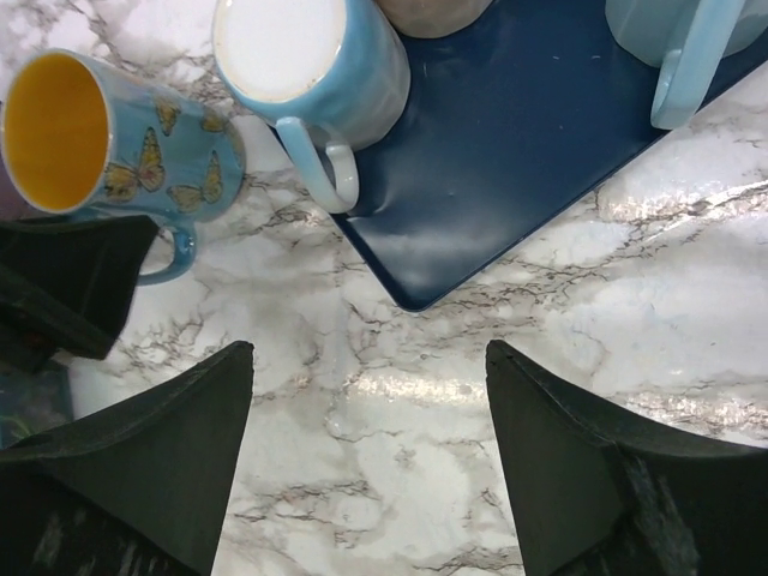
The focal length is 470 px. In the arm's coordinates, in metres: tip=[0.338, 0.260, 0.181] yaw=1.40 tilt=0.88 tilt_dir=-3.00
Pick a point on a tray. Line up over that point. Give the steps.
Tray: at (516, 144)
Spot straight below the gripper: (467, 309)
Offset right in the picture ≈ 0.033 m
Offset up in the picture ≈ 0.099 m
Picture right, in the arm's axes = (cos(yaw), sin(yaw)) = (cos(1.40), sin(1.40)) = (0.170, 0.985)
Picture up, in the arm's axes = (-sin(yaw), cos(yaw)) = (-0.985, 0.170)
Move = offset right × picture right + offset up × picture up = 0.033 × (0.170, 0.985) + 0.099 × (-0.985, 0.170) = (-0.092, 0.049) m
New position = tip + move = (0.338, 0.260) + (-0.092, 0.049) = (0.246, 0.309) m
Distance to move = √((-0.092)² + 0.049²) = 0.104 m
Already lined up (within 0.02 m)? 0.104 ≥ 0.02, so no
